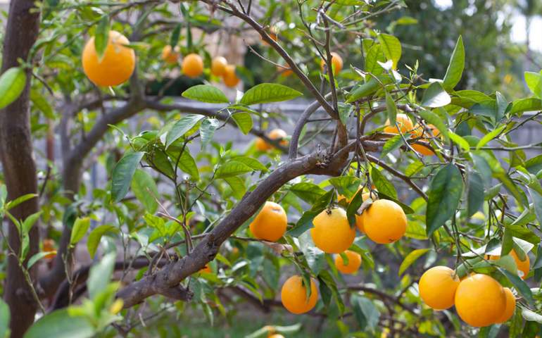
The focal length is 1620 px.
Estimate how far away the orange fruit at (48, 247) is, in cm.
468.7
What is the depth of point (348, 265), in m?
3.015
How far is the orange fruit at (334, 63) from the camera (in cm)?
360.1
